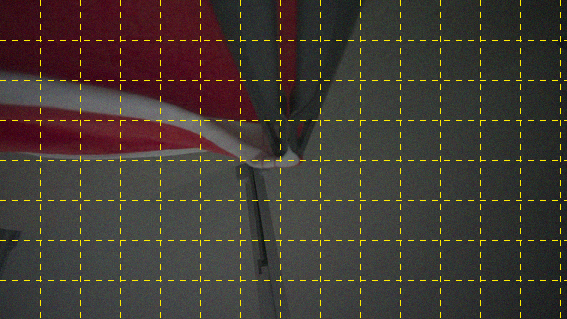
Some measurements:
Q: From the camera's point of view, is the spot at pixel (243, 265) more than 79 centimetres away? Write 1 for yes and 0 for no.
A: 0
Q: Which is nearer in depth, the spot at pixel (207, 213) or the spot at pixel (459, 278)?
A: the spot at pixel (459, 278)
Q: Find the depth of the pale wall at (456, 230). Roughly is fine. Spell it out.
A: forty-seven centimetres
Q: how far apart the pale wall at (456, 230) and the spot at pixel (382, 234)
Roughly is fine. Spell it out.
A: fifteen centimetres
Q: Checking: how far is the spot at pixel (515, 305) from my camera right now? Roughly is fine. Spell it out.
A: thirty-eight centimetres
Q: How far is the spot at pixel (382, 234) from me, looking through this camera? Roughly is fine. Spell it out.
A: fifty centimetres
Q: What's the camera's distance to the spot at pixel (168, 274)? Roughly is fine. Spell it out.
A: sixty centimetres
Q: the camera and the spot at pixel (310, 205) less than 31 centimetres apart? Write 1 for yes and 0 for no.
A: 0
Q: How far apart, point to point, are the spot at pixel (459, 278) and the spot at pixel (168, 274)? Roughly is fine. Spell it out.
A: seventy-one centimetres
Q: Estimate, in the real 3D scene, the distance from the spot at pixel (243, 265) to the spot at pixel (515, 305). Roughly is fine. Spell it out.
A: fifty-eight centimetres
